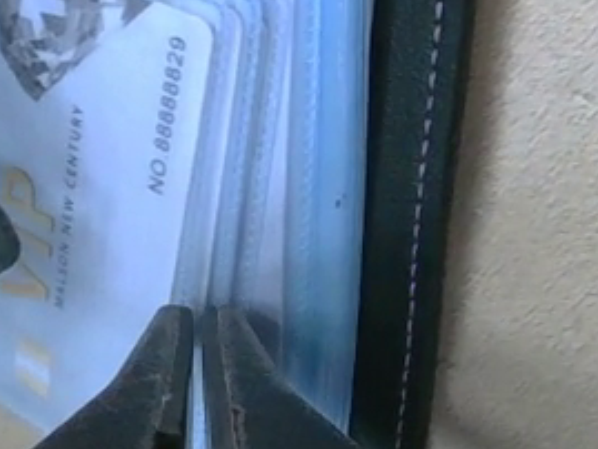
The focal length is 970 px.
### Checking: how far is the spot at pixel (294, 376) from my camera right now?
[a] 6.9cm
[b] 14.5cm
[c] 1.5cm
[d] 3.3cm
b

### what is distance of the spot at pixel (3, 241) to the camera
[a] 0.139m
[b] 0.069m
a

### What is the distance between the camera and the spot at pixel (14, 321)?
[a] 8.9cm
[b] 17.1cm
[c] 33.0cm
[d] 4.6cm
b

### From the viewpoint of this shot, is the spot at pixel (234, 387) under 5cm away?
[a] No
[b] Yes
a

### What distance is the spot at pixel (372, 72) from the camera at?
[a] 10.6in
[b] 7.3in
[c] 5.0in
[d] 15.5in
c

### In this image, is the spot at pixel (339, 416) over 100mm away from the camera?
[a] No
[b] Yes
b

